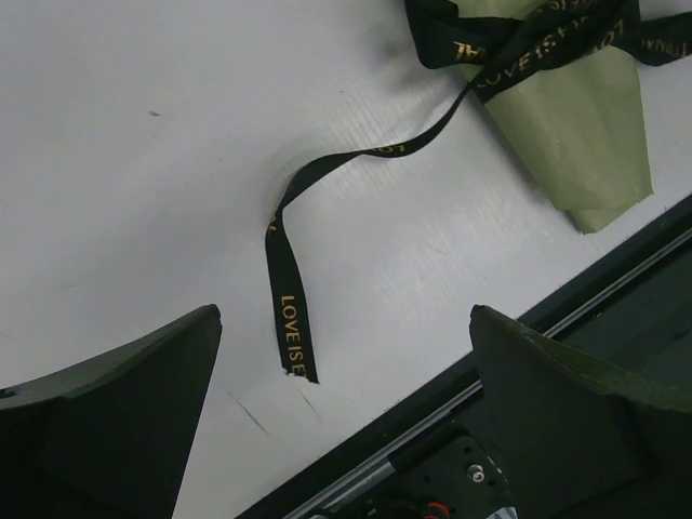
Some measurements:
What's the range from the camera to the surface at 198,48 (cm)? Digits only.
26.0

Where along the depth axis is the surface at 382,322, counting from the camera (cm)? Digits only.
31.5

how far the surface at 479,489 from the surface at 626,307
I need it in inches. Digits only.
7.5

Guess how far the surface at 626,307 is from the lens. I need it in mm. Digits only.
336

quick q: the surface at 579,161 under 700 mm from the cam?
yep

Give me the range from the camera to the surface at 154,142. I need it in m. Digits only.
0.269

